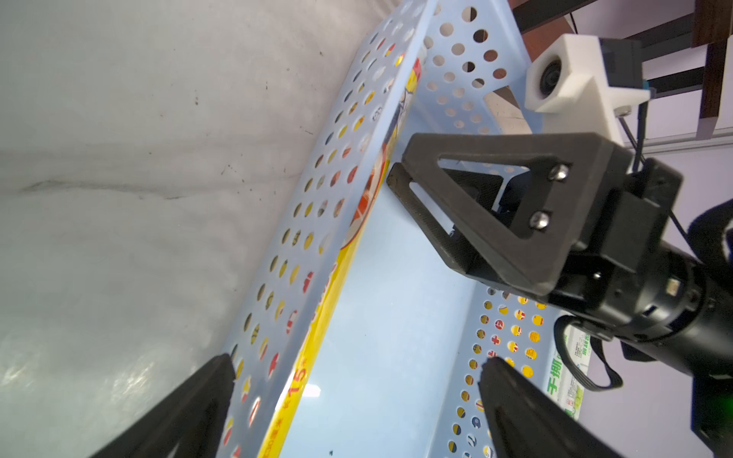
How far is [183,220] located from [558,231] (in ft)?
0.55

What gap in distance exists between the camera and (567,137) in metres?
0.10

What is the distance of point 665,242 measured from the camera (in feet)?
0.34

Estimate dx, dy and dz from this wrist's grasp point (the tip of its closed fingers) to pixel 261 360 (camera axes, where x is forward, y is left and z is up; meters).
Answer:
(0.008, 0.041, -0.001)

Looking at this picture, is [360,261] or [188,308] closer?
[188,308]

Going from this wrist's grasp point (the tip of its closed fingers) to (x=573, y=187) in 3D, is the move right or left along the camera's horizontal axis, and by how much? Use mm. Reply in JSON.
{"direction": "right", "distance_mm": 83}

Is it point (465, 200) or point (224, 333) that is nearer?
point (465, 200)

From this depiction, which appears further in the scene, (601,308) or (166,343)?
(166,343)

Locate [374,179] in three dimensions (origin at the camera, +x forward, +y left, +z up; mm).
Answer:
(109, -5, 18)

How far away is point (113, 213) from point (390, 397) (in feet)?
0.73

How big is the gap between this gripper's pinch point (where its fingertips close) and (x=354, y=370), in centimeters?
11.1

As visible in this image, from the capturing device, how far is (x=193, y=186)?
5.14 inches

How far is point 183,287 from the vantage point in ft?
0.43

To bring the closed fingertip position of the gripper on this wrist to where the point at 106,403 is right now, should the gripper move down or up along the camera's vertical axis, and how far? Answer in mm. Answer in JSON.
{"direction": "down", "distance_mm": 25}

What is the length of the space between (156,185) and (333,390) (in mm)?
161

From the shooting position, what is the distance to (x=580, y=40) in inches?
5.45

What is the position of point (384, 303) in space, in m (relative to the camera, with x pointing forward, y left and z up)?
(0.209, -0.018, -0.059)

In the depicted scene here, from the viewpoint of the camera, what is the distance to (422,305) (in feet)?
0.78

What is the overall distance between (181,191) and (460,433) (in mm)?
298

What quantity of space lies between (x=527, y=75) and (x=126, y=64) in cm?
22.0

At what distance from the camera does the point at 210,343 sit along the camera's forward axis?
0.456 ft

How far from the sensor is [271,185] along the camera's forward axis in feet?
0.51

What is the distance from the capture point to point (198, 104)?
13.0 centimetres

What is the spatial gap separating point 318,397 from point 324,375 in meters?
0.01

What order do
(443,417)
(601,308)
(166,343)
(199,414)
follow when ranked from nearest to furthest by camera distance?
1. (199,414)
2. (601,308)
3. (166,343)
4. (443,417)

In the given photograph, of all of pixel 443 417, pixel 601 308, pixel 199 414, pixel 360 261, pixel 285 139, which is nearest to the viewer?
pixel 199 414

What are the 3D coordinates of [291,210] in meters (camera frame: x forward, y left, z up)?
(0.152, 0.042, 0.008)
